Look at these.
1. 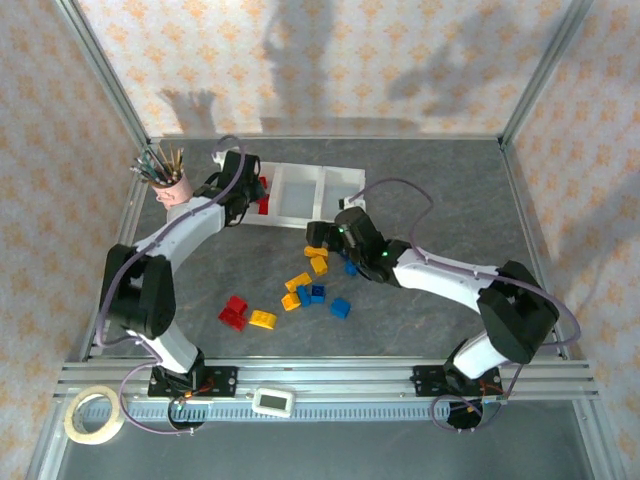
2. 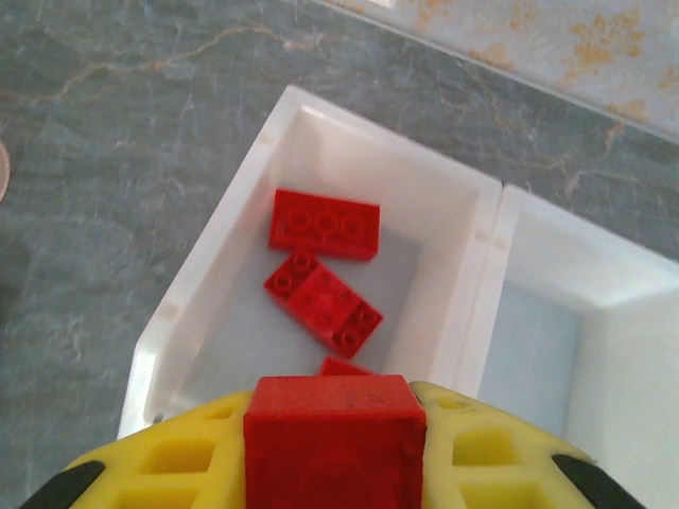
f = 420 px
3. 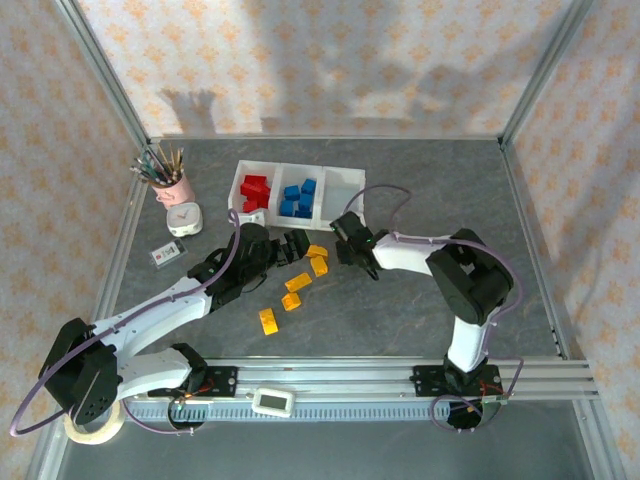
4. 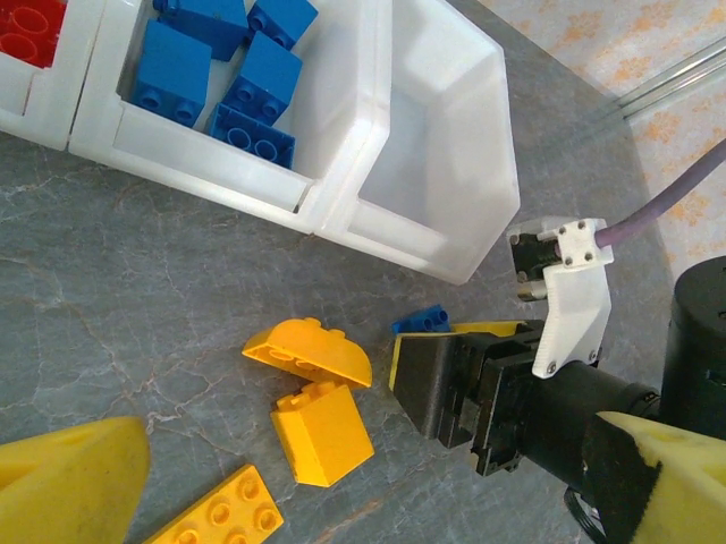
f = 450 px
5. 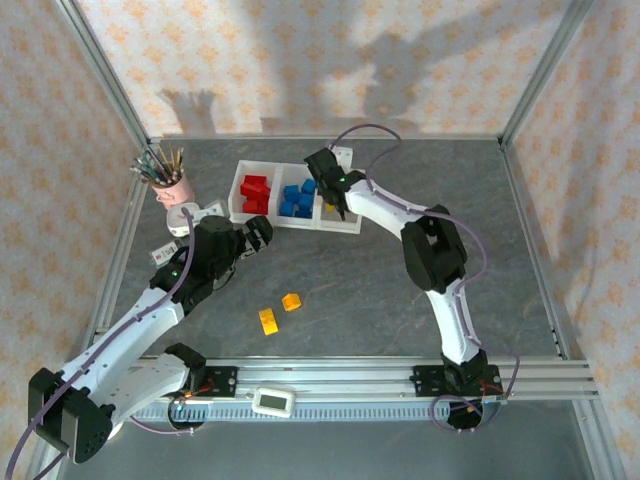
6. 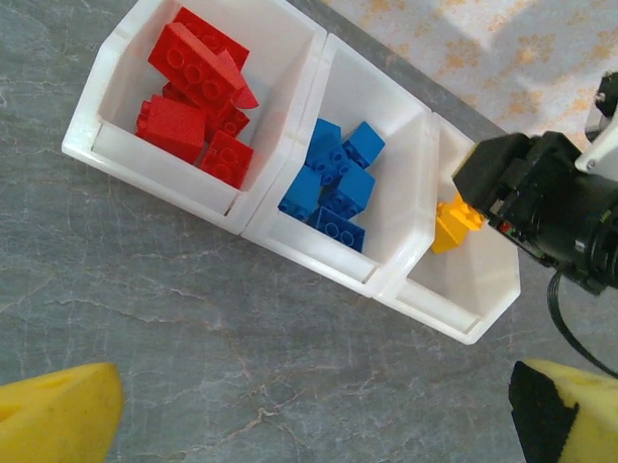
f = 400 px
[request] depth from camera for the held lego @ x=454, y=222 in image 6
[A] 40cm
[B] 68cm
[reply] [A]
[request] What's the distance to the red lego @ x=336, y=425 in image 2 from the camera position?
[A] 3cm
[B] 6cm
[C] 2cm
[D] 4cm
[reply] [B]
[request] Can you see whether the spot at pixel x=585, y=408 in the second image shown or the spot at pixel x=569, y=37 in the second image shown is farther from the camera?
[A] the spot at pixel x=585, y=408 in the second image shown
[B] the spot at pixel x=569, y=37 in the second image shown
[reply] [B]
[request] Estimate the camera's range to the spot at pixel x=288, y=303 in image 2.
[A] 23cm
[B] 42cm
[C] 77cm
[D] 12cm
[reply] [A]
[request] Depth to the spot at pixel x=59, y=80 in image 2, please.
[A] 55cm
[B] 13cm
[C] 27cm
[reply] [C]
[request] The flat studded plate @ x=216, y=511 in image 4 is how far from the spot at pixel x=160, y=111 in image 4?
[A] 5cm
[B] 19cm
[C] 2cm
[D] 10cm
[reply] [B]
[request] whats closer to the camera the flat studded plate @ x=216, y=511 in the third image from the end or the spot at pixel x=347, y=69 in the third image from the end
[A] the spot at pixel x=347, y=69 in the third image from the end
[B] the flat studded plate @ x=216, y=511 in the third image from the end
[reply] [B]
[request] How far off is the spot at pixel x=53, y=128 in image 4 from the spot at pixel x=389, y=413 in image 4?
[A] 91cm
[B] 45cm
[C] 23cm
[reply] [C]
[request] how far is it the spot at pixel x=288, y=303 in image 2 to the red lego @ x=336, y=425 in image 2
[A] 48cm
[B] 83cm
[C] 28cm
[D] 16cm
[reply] [D]
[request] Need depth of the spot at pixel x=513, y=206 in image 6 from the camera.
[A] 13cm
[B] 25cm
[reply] [B]
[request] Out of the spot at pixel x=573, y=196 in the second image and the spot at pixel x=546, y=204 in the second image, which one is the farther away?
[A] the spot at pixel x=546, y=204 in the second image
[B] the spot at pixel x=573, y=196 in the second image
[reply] [B]
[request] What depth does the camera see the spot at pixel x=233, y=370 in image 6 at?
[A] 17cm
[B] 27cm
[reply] [B]
